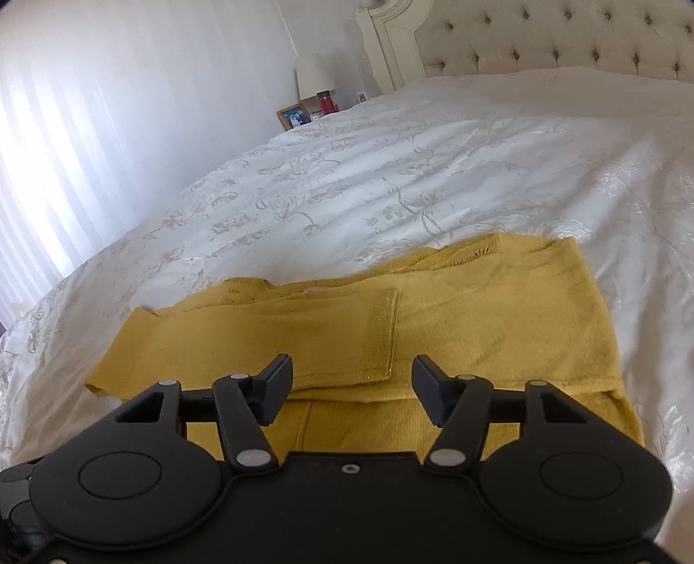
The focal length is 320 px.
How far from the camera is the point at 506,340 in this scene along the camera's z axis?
0.613 ft

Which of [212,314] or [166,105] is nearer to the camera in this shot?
[212,314]

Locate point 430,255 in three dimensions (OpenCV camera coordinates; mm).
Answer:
(74, -23, 287)

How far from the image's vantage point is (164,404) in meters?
0.073

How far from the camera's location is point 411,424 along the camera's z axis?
0.165 m

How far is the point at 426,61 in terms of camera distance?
1132mm

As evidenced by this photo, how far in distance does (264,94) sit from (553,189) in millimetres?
1666

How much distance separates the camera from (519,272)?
0.230 metres

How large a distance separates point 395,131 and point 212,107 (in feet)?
3.961

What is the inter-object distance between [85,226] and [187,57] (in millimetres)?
934

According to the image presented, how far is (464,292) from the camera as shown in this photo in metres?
0.234

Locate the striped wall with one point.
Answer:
[84,142]

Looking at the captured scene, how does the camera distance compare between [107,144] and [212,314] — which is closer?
[212,314]

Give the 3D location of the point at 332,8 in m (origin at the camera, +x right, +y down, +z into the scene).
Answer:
(-0.079, -1.410, 1.260)

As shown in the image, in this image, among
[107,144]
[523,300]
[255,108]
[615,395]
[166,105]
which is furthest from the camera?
[255,108]

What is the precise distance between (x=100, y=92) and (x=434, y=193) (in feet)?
5.005

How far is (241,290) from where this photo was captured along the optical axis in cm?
35.0

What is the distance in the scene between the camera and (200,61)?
123.9cm
